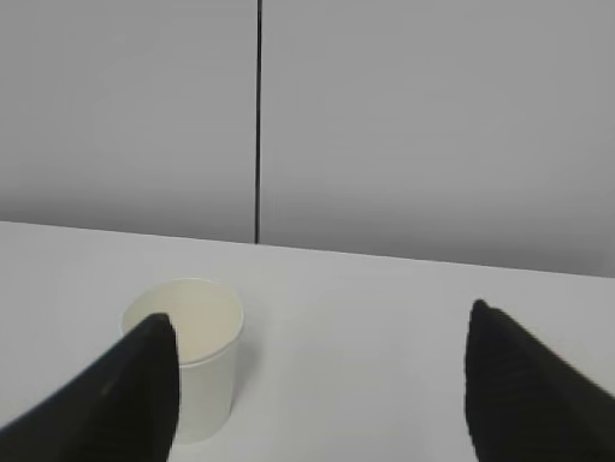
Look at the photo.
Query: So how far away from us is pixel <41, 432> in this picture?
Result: Pixel <41, 432> sits 7.6 centimetres from the camera.
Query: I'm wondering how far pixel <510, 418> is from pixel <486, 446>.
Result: Pixel <486, 446> and pixel <510, 418> sit about 1.2 centimetres from each other.
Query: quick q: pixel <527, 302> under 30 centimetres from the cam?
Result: No
